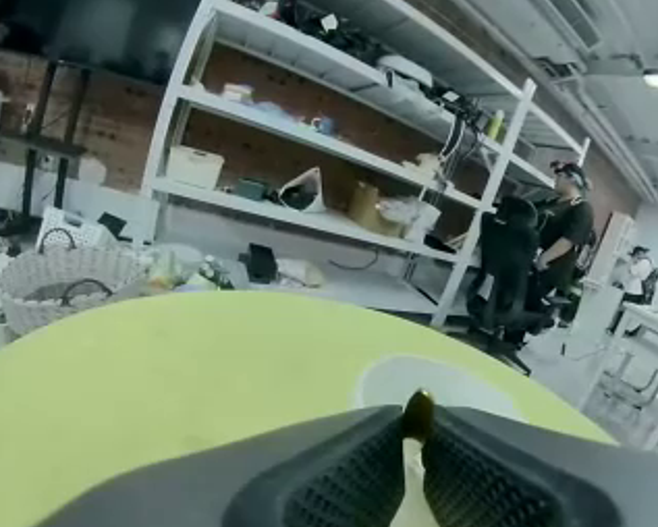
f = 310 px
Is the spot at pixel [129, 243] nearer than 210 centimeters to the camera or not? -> Yes.
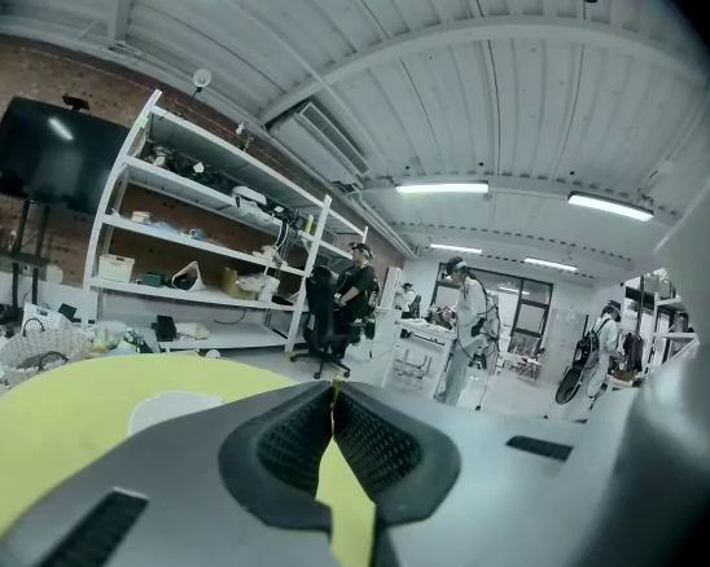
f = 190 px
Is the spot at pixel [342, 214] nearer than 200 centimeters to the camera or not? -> No.
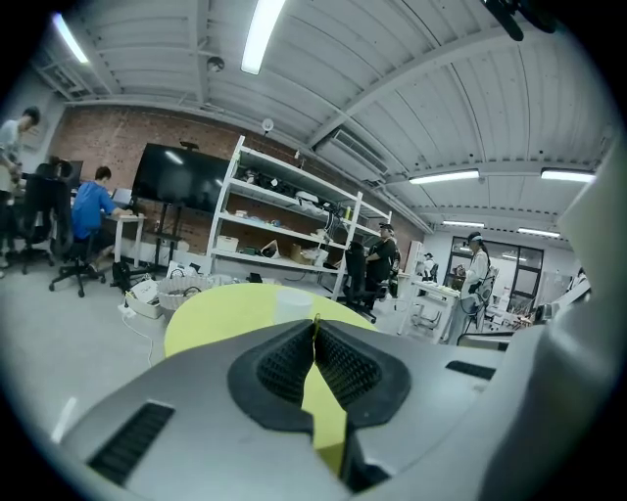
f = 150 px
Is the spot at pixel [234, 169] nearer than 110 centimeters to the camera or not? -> No.
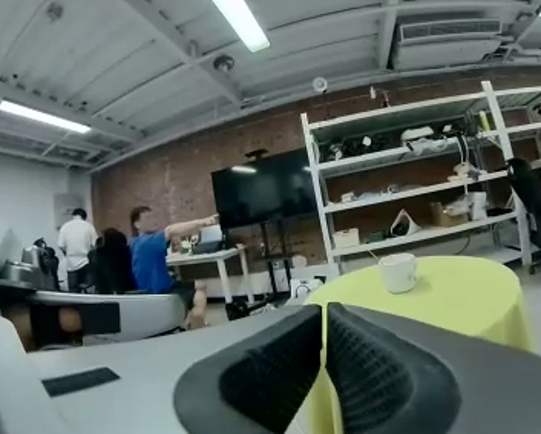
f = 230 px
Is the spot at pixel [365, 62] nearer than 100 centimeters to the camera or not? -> No.
